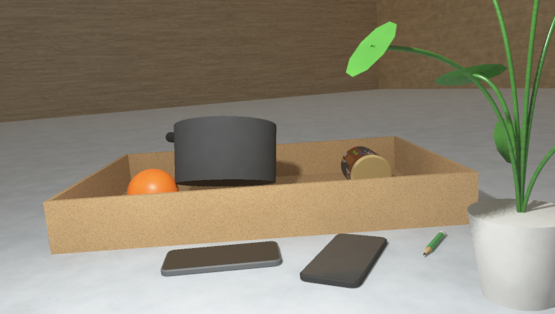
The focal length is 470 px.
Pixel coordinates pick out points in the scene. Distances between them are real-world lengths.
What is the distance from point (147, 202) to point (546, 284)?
47.8 cm

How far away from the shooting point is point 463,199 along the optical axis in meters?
0.66

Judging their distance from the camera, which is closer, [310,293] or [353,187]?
[310,293]

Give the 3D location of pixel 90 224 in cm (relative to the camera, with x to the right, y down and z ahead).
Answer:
(-25.7, 9.2, 64.9)

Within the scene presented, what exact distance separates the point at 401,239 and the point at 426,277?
0.12m

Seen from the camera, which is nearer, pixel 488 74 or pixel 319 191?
pixel 488 74

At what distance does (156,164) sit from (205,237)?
42.2cm

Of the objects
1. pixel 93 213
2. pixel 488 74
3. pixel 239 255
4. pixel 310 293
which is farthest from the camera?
pixel 93 213

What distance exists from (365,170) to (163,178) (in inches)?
13.64

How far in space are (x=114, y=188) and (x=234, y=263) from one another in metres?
0.45

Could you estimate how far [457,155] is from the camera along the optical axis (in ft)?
3.87

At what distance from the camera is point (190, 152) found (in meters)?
0.71

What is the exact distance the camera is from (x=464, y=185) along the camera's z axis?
2.165 ft

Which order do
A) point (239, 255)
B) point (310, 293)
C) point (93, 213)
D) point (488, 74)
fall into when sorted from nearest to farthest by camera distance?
point (488, 74) < point (310, 293) < point (239, 255) < point (93, 213)

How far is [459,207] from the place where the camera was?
2.182 ft

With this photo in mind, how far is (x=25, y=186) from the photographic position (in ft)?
3.72

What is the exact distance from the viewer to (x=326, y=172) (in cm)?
105.1

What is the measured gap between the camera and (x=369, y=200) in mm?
658

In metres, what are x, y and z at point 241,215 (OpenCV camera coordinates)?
(-0.049, 0.081, 0.655)

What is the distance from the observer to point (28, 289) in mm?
543

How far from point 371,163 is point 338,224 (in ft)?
0.67

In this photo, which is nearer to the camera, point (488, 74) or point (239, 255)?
point (488, 74)

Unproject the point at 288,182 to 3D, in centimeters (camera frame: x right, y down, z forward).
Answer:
(2.3, 5.3, 98.9)
